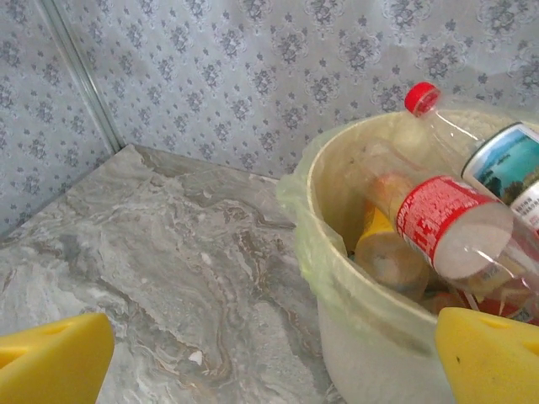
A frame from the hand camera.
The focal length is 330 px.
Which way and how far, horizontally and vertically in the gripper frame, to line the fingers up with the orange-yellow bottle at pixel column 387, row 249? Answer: right 10.3 centimeters, down 8.9 centimeters
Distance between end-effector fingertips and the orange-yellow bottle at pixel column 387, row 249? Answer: 22.1 centimeters
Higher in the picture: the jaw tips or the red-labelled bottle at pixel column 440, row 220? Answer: the red-labelled bottle at pixel column 440, row 220
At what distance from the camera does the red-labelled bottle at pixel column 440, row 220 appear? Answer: 21.8 centimeters
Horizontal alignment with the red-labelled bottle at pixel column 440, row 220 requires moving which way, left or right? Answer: right
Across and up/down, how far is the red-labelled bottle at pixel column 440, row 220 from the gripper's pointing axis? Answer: right 11.3 centimeters, down 3.3 centimeters
